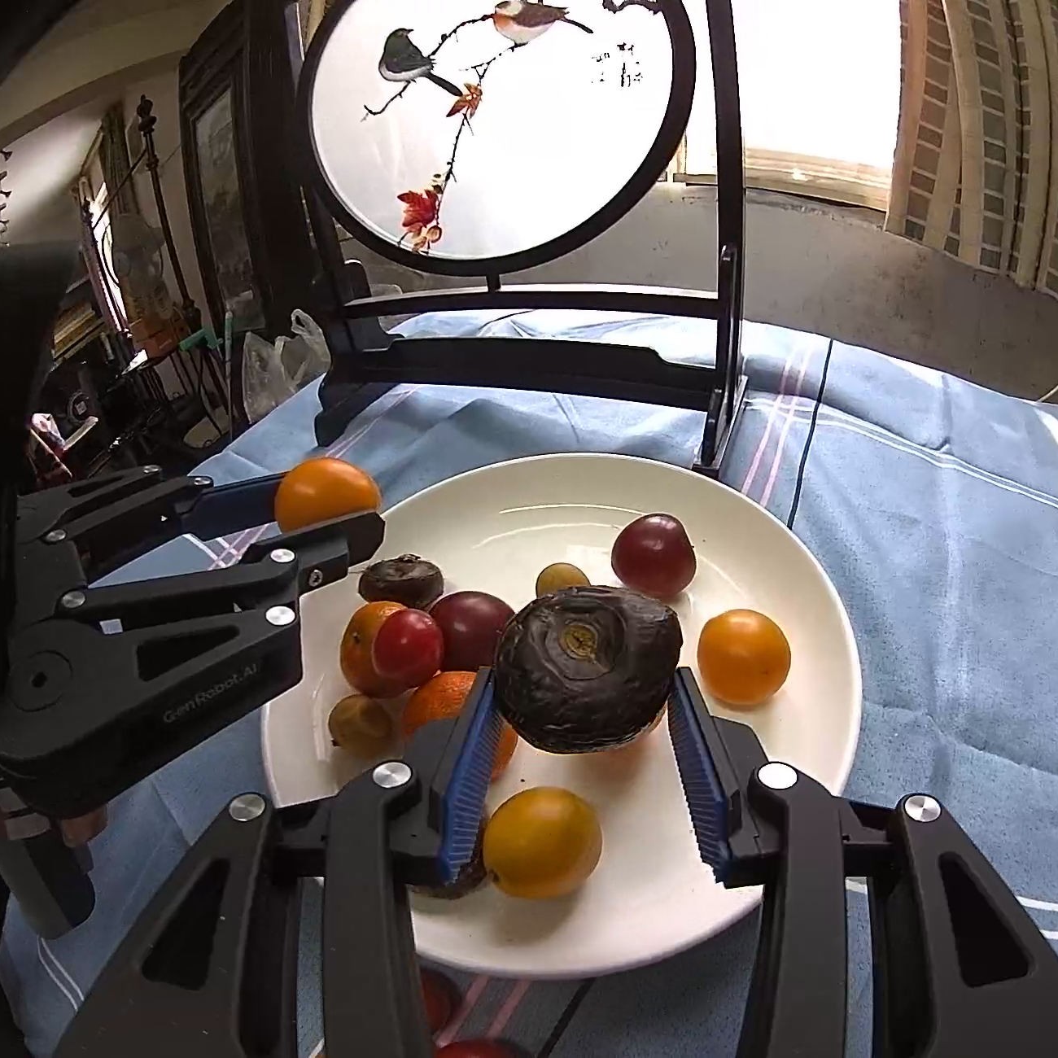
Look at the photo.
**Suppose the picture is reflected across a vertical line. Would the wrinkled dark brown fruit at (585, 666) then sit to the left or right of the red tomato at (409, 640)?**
left

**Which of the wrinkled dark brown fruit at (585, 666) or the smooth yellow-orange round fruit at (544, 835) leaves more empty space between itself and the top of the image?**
the smooth yellow-orange round fruit

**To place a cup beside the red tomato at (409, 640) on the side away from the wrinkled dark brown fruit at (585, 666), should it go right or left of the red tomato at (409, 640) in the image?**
left

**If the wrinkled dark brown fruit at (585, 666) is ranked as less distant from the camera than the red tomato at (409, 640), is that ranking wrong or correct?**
correct

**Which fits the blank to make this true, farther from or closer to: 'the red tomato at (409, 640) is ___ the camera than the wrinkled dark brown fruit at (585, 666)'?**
farther from

